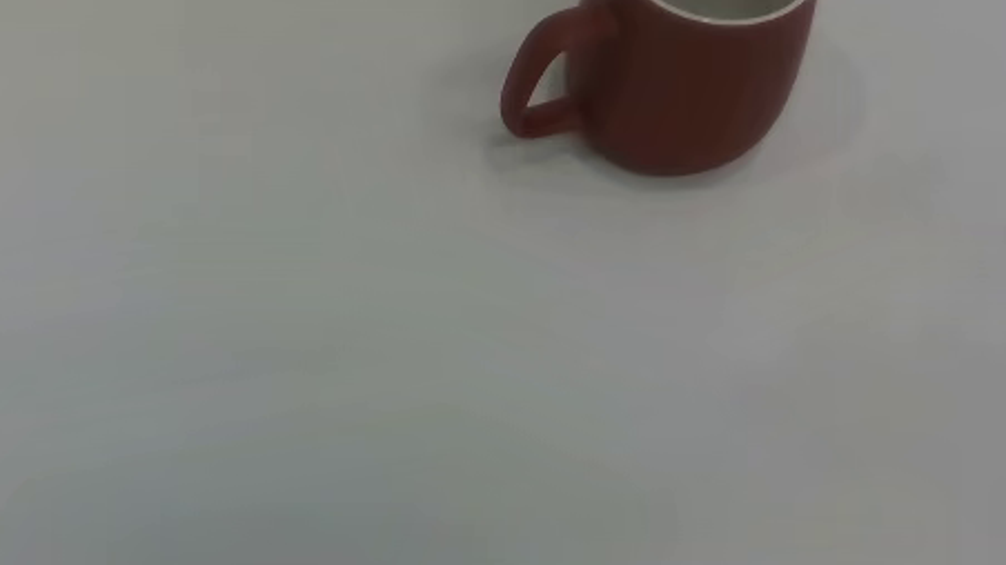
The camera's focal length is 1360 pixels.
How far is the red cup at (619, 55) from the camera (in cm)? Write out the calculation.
Physical size ~ 11.2 cm
Edges: (517, 55), (804, 55)
Size in the image = 804 - 517 = 287 px
Depth = focal length * physical size / size in the image = 1360 * 11.2 / 287 = 53.1 cm
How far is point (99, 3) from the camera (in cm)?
62.8
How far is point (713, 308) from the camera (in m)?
0.56
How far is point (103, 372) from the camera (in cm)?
54.4
